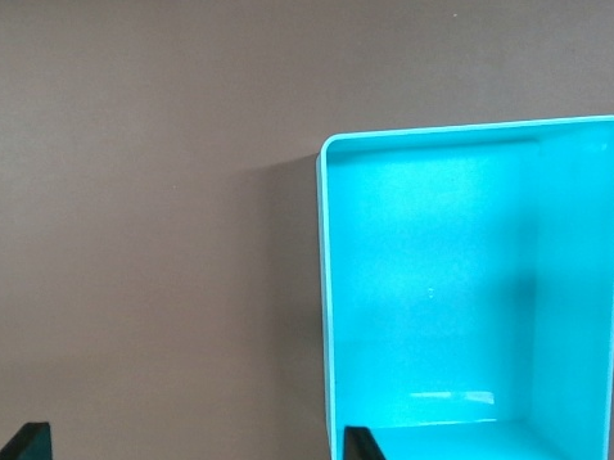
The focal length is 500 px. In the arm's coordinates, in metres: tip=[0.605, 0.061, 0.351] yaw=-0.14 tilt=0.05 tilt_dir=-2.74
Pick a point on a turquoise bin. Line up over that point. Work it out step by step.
Turquoise bin: pixel (472, 238)
Where the gripper would land: (235, 265)
Error right in the image ≈ 0.240 m
Error up in the image ≈ 0.027 m
Image right, in the arm's axes = (cos(yaw), sin(yaw)) = (cos(-0.14), sin(-0.14)) = (0.990, -0.140)
Image up, in the arm's axes = (-sin(yaw), cos(yaw)) = (0.140, 0.990)
Move = error right · image right + error up · image up = 0.240 · (0.990, -0.140) + 0.027 · (0.140, 0.990) = (0.241, -0.007) m
Goal = tip + move = (0.605, 0.061) + (0.241, -0.007) = (0.846, 0.054) m
Distance to move = √(0.241² + (-0.007)²) = 0.241 m
Lined up before moving (within 0.02 m)? 0.241 ≥ 0.02, so no
